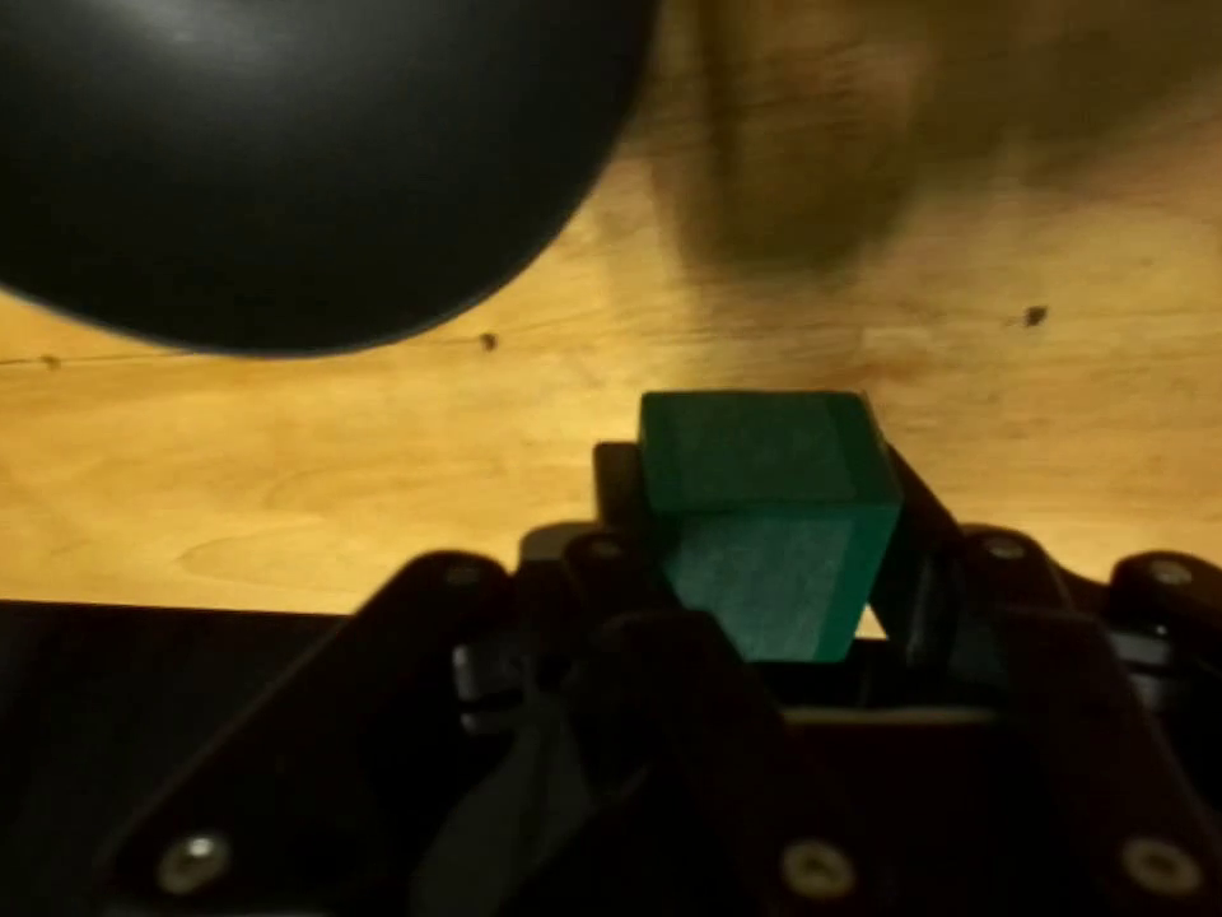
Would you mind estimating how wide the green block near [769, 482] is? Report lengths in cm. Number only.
3.6

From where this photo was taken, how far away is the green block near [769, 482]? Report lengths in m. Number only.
0.142

